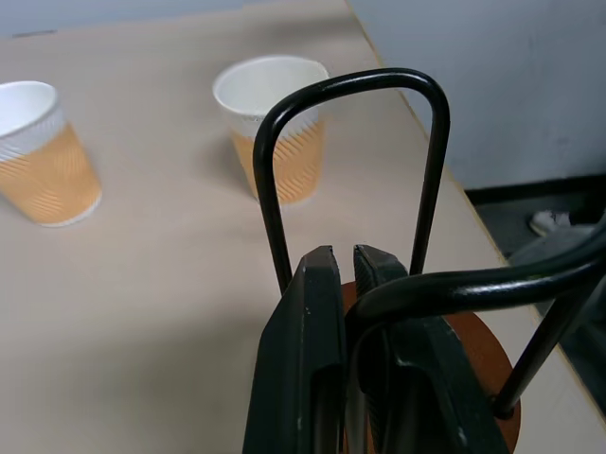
Quick one: pixel (185, 322) or pixel (567, 154), which is farther out from the camera? Pixel (567, 154).
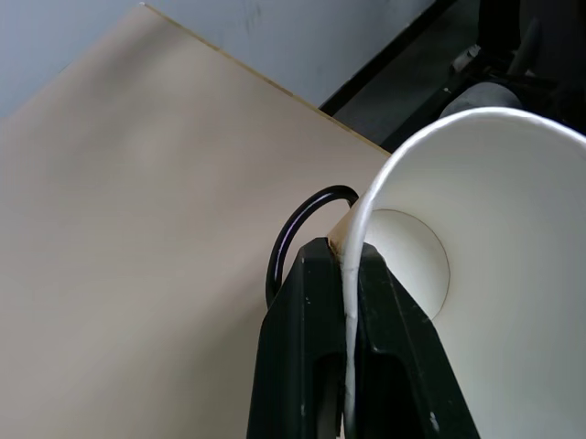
Quick one: pixel (410, 314) or pixel (170, 25), which is farther out from the camera? Pixel (170, 25).
